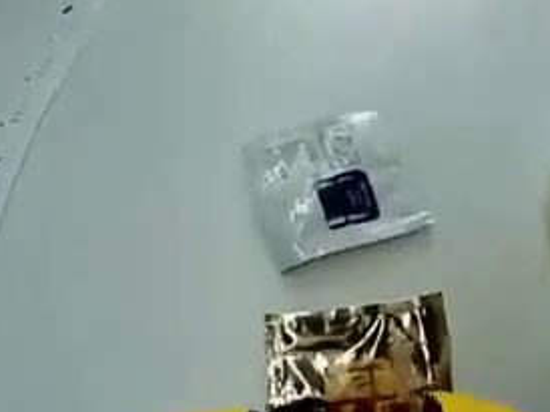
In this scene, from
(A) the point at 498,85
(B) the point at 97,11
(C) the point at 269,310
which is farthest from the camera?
(B) the point at 97,11

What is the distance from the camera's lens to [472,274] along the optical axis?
142mm

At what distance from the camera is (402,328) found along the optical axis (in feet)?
0.443

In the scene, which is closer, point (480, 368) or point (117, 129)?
point (480, 368)

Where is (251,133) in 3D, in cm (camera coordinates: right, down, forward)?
(-1.1, -3.3, 19.1)

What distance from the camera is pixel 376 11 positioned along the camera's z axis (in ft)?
0.733

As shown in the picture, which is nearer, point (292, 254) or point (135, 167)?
point (292, 254)

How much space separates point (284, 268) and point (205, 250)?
3.3 cm

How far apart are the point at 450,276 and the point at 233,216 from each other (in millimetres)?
88

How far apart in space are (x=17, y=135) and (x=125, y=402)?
17.9cm

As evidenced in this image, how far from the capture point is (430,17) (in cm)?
21.5

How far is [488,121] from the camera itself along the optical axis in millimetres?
173

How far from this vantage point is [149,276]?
165 millimetres

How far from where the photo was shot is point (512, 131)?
0.168m

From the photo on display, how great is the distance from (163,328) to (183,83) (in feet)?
0.421

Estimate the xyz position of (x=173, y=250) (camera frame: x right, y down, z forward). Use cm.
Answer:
(-4.1, 1.8, 16.9)

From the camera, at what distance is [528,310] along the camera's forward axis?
5.12 inches

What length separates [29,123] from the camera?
230 millimetres

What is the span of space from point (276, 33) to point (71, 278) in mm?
166

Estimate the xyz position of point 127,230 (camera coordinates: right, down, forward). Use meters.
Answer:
(-0.065, 0.010, 0.178)

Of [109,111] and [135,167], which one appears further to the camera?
[109,111]

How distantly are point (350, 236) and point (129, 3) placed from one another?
24.5cm

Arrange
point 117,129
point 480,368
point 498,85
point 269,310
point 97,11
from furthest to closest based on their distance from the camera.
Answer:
point 97,11 → point 117,129 → point 498,85 → point 269,310 → point 480,368
